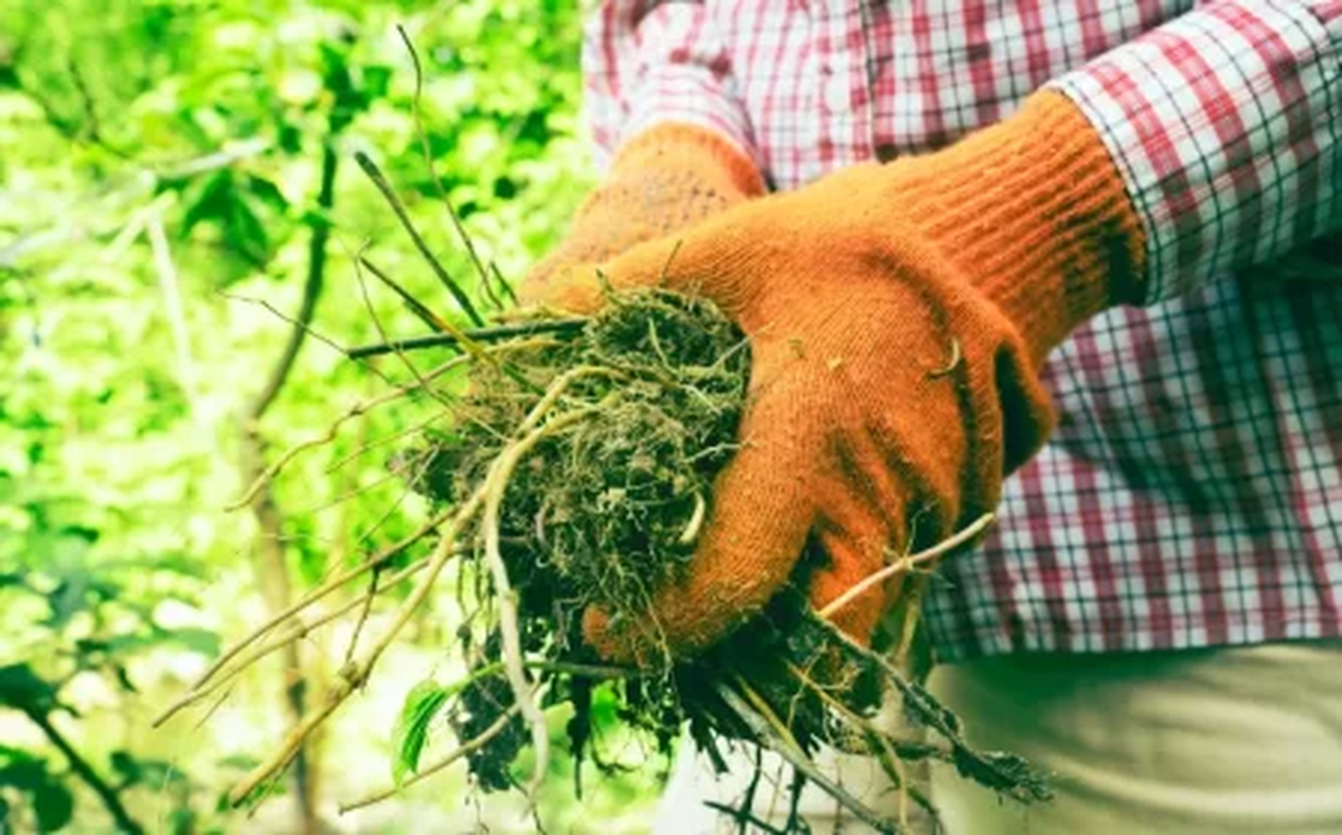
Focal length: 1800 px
(1) Find the distance between the orange gardening glove located at 881,356 and the camera. Report lengths in meters. Reply in plain English.
Solution: The distance from the camera to the orange gardening glove located at 881,356 is 0.550 meters.
(2) Which is nearest the camera out of the point at 583,475 and the point at 1185,424? Reply in plain English.
Solution: Of the point at 583,475 and the point at 1185,424, the one in front from the camera's view is the point at 583,475.
(3) Estimate the camera's range to the glove cuff located at 1033,219. Report lengths in meters. Reply in plain English.
Solution: By my estimate, the glove cuff located at 1033,219 is 0.576 meters from the camera.
(4) Estimate depth: the green leaf located at 416,726. Report lengths in meters. Reply in plain English.
Solution: The distance between the lens and the green leaf located at 416,726 is 0.556 meters.
(5) I want to know how far the point at 1012,150 is from the camera. Report lengths in meters. Reply in plain English.
Solution: The depth of the point at 1012,150 is 0.587 meters.
